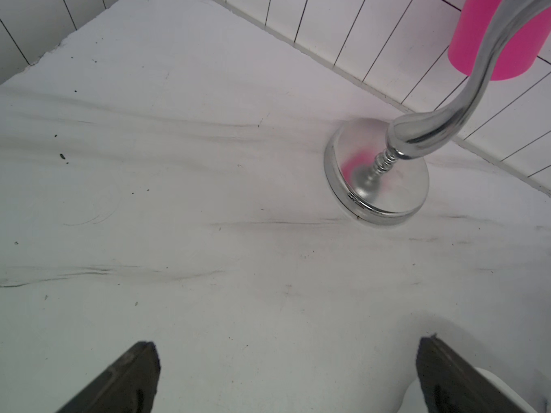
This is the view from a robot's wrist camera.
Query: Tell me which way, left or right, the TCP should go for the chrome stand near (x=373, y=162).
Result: right
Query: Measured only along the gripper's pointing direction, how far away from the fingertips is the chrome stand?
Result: roughly 27.3 centimeters
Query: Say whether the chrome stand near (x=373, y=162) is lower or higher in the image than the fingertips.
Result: higher
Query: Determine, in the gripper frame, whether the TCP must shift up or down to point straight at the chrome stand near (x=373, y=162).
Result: down
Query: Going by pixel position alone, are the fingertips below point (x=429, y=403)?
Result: no
